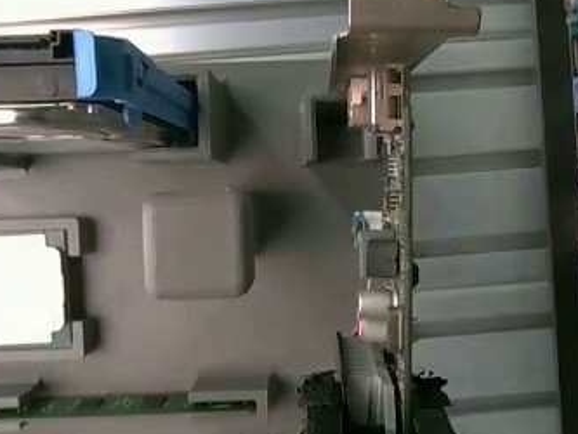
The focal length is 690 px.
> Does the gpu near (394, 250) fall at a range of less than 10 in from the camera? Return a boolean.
true
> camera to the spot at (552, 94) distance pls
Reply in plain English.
The estimated depth of the spot at (552, 94) from the camera is 12.1 in.
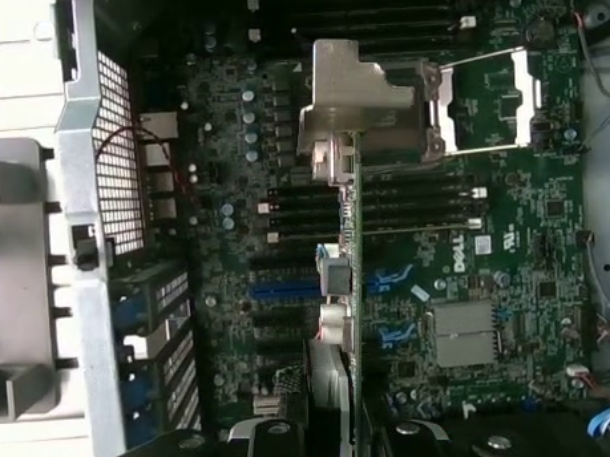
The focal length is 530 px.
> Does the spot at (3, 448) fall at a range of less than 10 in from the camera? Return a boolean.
false
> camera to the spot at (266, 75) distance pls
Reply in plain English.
The estimated depth of the spot at (266, 75) from the camera is 14.4 in.
